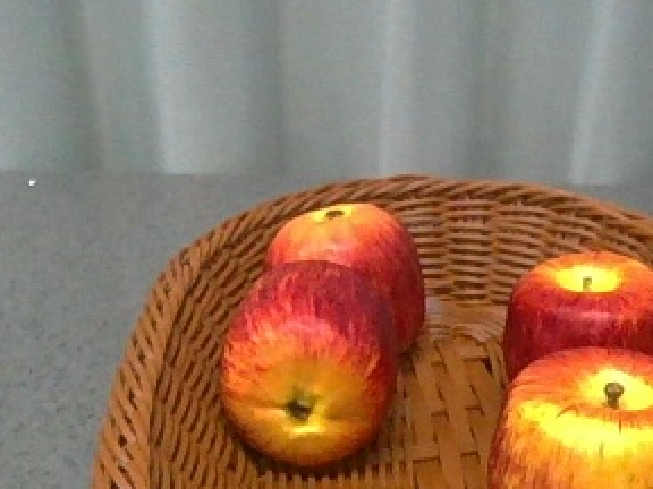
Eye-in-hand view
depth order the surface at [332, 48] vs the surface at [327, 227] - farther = surface at [332, 48]
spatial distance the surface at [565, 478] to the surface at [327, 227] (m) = 0.165
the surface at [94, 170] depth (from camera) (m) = 0.694
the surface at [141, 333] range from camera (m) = 0.317
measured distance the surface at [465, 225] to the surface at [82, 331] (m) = 0.199
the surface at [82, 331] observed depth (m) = 0.458
